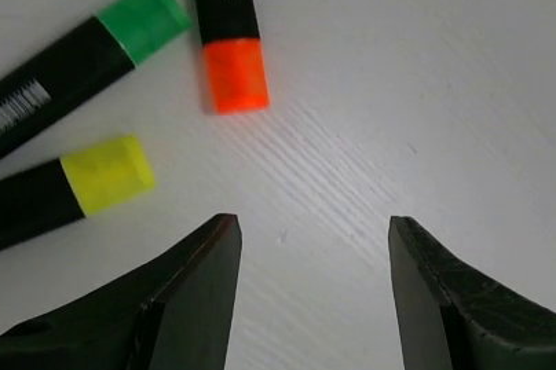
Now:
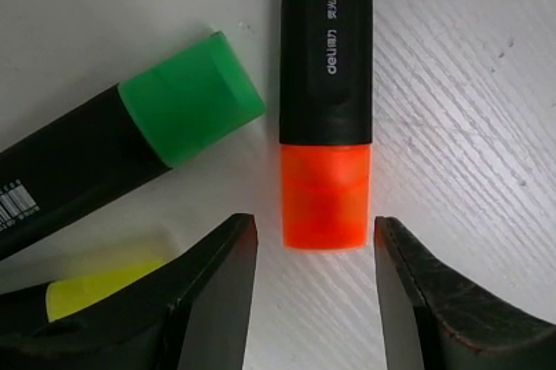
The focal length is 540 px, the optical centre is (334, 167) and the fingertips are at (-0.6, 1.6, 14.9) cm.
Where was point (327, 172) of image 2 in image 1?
[235, 57]
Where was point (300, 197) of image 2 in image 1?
[221, 75]
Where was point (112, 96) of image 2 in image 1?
[93, 21]
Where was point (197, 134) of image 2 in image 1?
[151, 42]
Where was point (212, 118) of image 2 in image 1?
[160, 31]
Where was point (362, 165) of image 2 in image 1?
[256, 53]
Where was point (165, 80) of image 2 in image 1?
[128, 7]
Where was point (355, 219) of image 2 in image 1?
[257, 87]
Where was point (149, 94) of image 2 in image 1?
[118, 17]
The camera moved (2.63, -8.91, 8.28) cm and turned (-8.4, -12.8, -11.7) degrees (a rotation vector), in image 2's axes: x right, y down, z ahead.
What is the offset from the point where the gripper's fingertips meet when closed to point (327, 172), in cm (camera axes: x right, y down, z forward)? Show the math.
Match in image 1: (235, 57)
Lens distortion: small
With the camera's turn undone = (235, 57) rotated by (8.4, 12.8, 11.7) degrees = (388, -33)
Disparity in y = -33 − 172 = -205 px
Pixels from centre = -33 − 167 = -200 px
Depth = (focal length × move down − pixels from centre × move ahead) / disparity = (540 × (-8.91) − (-200) × 8.28) / (-205) = (-4811.4 − (-1656)) / (-205) = -3155.4 / (-205) = 15.4 cm
Right of the camera = (x − centre x) × depth / focal length = (327 − 334) × 15.4 / 540 = -0.2 cm
Down from the camera = (y − centre y) × depth / focal length = (172 − 167) × 15.4 / 540 = 0.1 cm
Offset = (right, down, depth) − fingertips = (-0.2, 0.1, 15.4) − (-0.6, 1.6, 14.9) = (0.4, -1.5, 0.5) cm
Would closing now pinch that exact spot? maybe
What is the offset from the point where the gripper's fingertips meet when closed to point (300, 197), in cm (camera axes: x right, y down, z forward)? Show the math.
Match in image 1: (221, 75)
Lens distortion: small
With the camera's turn undone = (221, 75) rotated by (8.4, 12.8, 11.7) degrees = (370, -16)
Disparity in y = -16 − 197 = -213 px
Pixels from centre = -16 − 167 = -183 px
Depth = (focal length × move down − pixels from centre × move ahead) / disparity = (540 × (-8.91) − (-183) × 8.28) / (-213) = (-4811.4 − (-1515.24)) / (-213) = -3296.16 / (-213) = 15.5 cm
Right of the camera = (x − centre x) × depth / focal length = (300 − 334) × 15.5 / 540 = -1.0 cm
Down from the camera = (y − centre y) × depth / focal length = (197 − 167) × 15.5 / 540 = 0.9 cm
Offset = (right, down, depth) − fingertips = (-1.0, 0.9, 15.5) − (-0.6, 1.6, 14.9) = (-0.4, -0.7, 0.6) cm
Would closing now pinch that exact spot? maybe
